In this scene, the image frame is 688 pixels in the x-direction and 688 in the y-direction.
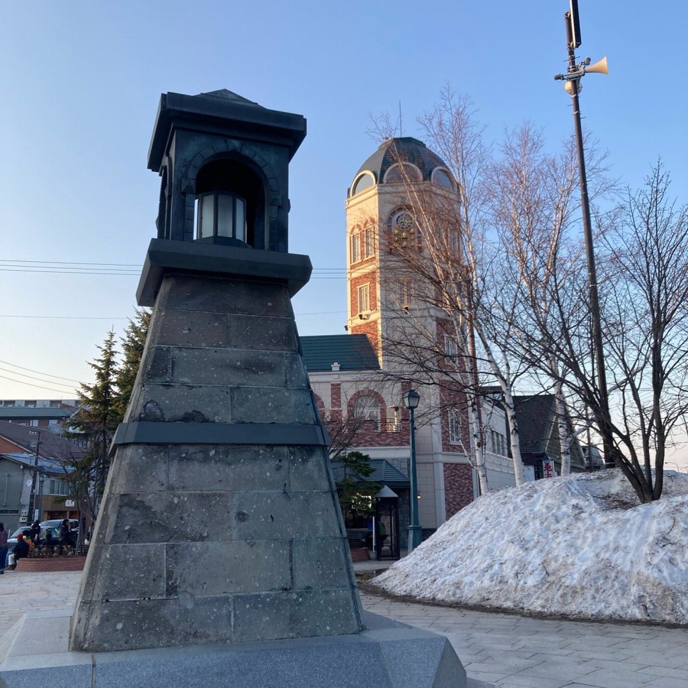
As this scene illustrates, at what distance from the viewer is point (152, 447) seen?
454 centimetres

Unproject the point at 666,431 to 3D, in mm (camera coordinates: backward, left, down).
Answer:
(-10008, -4873, 1313)

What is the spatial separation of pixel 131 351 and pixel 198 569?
73.6ft

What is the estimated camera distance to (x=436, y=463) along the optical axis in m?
30.9

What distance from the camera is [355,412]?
2958cm

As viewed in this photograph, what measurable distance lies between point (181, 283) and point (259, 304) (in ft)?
2.06

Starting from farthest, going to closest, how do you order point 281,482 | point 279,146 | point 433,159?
point 433,159
point 279,146
point 281,482

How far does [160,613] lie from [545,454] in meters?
34.4

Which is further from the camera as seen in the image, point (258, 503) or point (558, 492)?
point (558, 492)

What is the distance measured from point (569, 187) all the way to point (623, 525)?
10.1m

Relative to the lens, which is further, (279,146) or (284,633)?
(279,146)

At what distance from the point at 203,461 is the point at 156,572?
782 millimetres

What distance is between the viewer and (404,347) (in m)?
15.7

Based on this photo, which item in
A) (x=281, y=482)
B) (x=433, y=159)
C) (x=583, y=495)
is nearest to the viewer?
(x=281, y=482)

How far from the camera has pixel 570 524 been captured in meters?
9.82

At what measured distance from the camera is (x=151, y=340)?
16.2 feet

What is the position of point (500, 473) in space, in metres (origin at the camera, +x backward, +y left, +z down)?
(-38.91, -9.17, 7.59)

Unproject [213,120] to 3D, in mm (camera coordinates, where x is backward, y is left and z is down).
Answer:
(-5523, 1083, -1861)

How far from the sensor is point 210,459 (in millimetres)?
4633

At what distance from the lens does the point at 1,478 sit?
159ft

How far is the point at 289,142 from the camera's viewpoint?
5812mm

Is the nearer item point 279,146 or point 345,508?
point 279,146

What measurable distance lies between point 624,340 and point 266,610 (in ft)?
27.1
